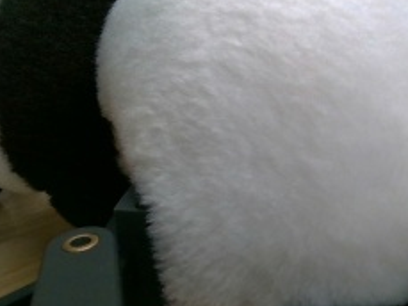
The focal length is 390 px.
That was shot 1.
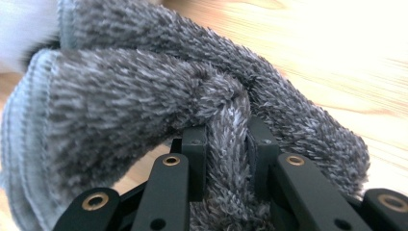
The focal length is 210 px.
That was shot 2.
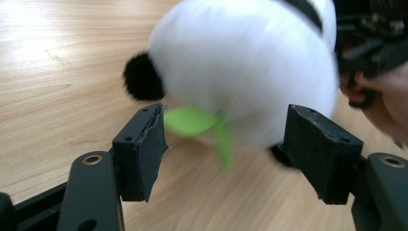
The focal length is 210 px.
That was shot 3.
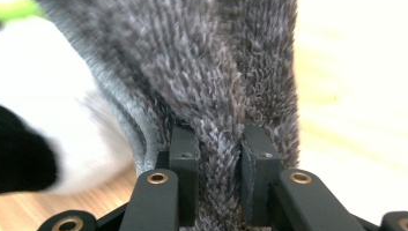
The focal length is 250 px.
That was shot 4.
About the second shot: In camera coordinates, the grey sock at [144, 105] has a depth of 8 cm.
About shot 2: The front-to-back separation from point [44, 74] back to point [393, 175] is 5 cm.
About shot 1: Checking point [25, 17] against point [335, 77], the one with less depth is point [335, 77].
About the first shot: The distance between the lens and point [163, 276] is 7 cm.
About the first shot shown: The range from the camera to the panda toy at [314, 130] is 6 cm.
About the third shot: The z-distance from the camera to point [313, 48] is 14 cm.
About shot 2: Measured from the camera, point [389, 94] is 13 cm away.
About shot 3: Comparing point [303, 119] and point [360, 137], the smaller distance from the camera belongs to point [303, 119].
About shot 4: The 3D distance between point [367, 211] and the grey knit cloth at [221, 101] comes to 13 cm.
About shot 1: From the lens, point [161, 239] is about 7 cm away.
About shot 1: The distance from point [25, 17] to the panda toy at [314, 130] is 7 cm.
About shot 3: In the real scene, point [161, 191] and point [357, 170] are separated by 14 cm, point to point.
